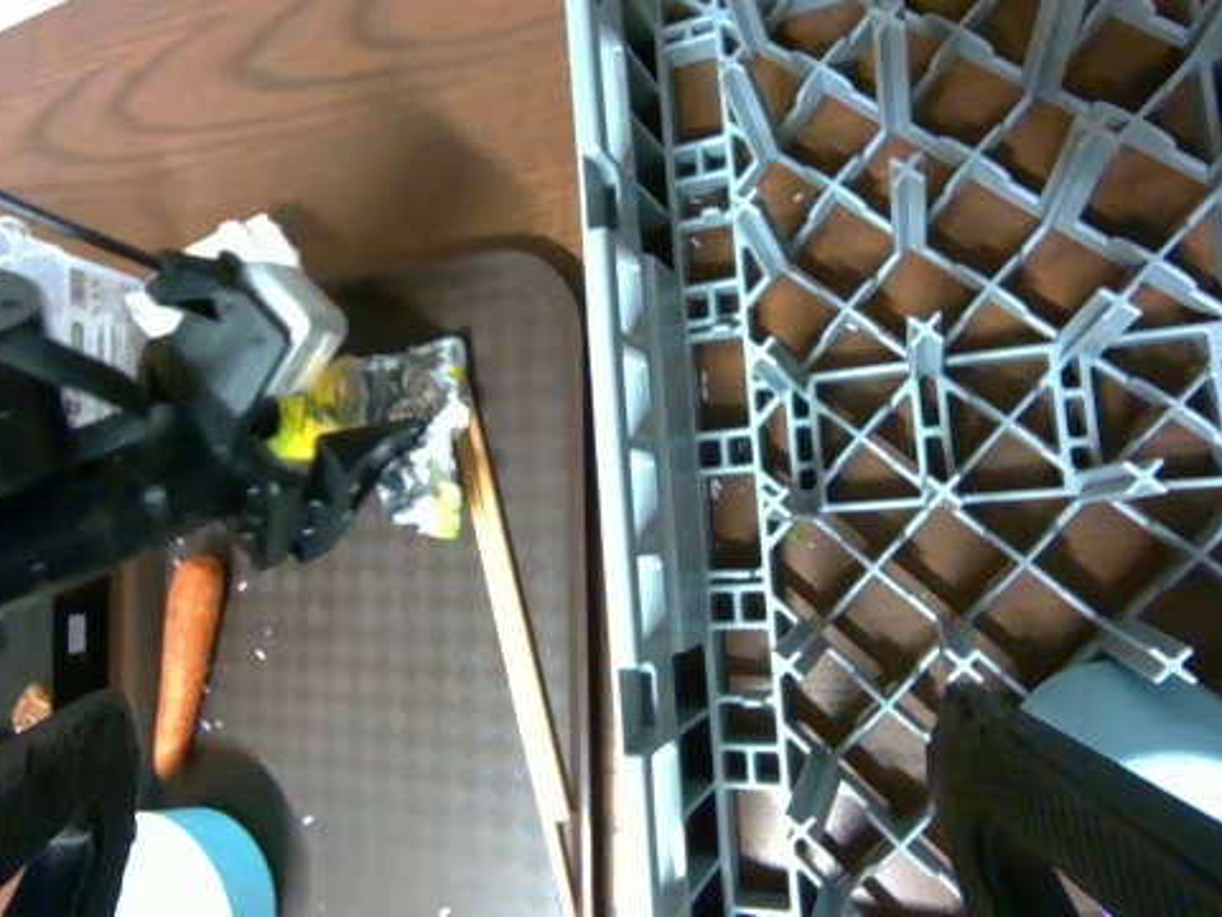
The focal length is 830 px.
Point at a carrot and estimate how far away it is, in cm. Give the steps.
Pixel: (199, 582)
Edges: (160, 772), (205, 555)
Apparent span = √((205 - 160)² + (772 - 555)²) = 222 px
Physical span ≈ 13.6 cm
Depth = focal length × physical span / apparent span = 830 × 13.6 / 222 = 50.8 cm
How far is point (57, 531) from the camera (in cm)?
30.3
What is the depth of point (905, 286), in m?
0.345
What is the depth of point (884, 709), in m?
0.095
